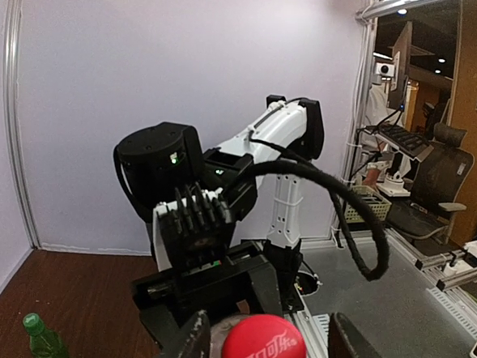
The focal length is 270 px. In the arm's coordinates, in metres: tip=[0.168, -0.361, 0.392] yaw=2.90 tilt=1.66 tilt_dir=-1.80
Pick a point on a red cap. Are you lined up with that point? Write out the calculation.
Red cap: at (265, 343)
Going straight down, the gripper lands at: (269, 325)
Offset right in the picture ≈ -0.002 m
Offset up in the picture ≈ -0.013 m
Picture right, in the arm's axes = (cos(yaw), sin(yaw)) = (cos(2.90), sin(2.90)) = (-0.971, 0.239)
Picture up, in the arm's axes = (-sin(yaw), cos(yaw)) = (-0.239, -0.971)
Move = offset right × picture right + offset up × picture up = -0.002 × (-0.971, 0.239) + (-0.013) × (-0.239, -0.971) = (0.005, 0.012) m
Target = tip + move = (0.168, -0.361) + (0.005, 0.012) = (0.173, -0.349) m
Length of the move = √(0.005² + 0.012²) = 0.013 m
Lined up (within 0.02 m)? 0.013 < 0.02, so yes
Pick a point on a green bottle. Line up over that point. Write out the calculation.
Green bottle: at (53, 346)
Going straight down, the gripper lands at: (269, 325)
Offset right in the picture ≈ -0.313 m
Offset up in the picture ≈ 0.106 m, ignoring height (the point only appears below the landing spot because of the viewpoint)
Picture right, in the arm's axes = (cos(yaw), sin(yaw)) = (cos(2.90), sin(2.90)) = (-0.971, 0.239)
Picture up, in the arm's axes = (-sin(yaw), cos(yaw)) = (-0.239, -0.971)
Move = offset right × picture right + offset up × picture up = -0.313 × (-0.971, 0.239) + 0.106 × (-0.239, -0.971) = (0.279, -0.178) m
Target = tip + move = (0.168, -0.361) + (0.279, -0.178) = (0.447, -0.539) m
Length of the move = √(0.279² + (-0.178)²) = 0.331 m
Lined up before the move (within 0.02 m)? 0.331 ≥ 0.02, so no
